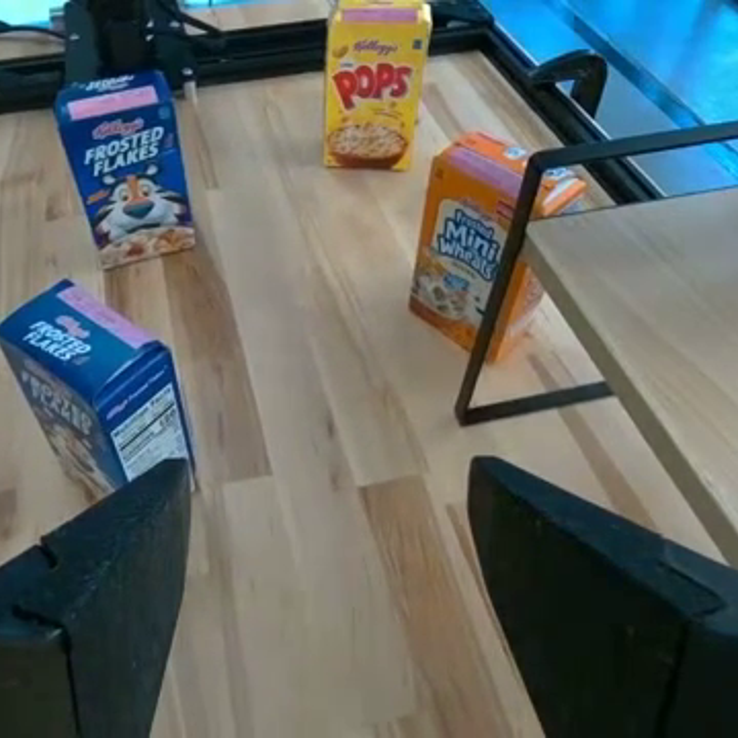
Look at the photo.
Question: To put the blue box near (91, 365) where the orange cereal box near (478, 167) is, should it go right or left in the photo?
(1) left (2) right
Answer: (2)

Question: In the photo, which way is away from the orange cereal box near (478, 167) for the gripper, vertically speaking?
(1) down (2) up
Answer: (1)

Question: vertically in the picture, does the orange cereal box near (478, 167) go down or up to reach the blue box near (91, 365)?
(1) down (2) up
Answer: (1)

